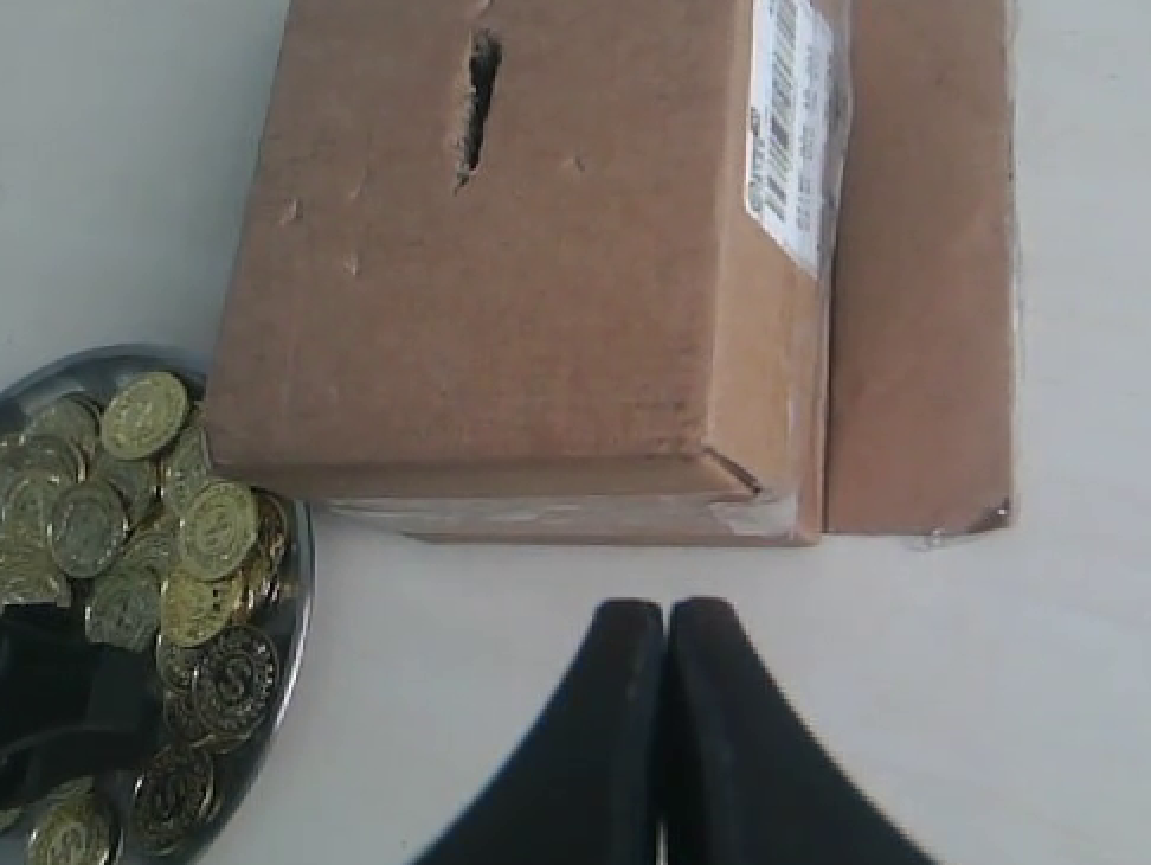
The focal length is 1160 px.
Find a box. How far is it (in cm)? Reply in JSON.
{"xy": [534, 271], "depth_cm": 26.5}
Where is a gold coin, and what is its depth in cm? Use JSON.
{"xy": [145, 418], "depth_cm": 41.6}
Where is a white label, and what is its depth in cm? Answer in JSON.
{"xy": [792, 34], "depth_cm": 29.8}
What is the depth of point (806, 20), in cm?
30.7
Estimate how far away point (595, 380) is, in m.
0.249
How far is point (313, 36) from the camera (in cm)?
31.8
